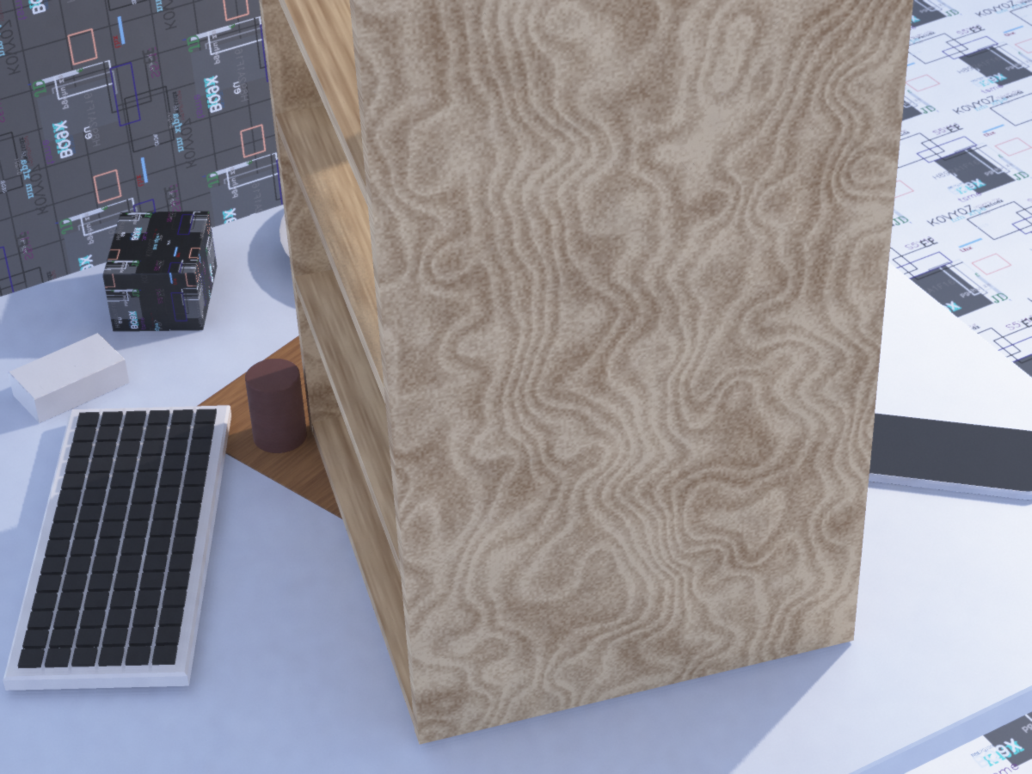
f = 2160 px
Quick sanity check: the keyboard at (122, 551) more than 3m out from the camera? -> no
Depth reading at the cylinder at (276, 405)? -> 1.69m
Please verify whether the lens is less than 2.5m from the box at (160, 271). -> yes
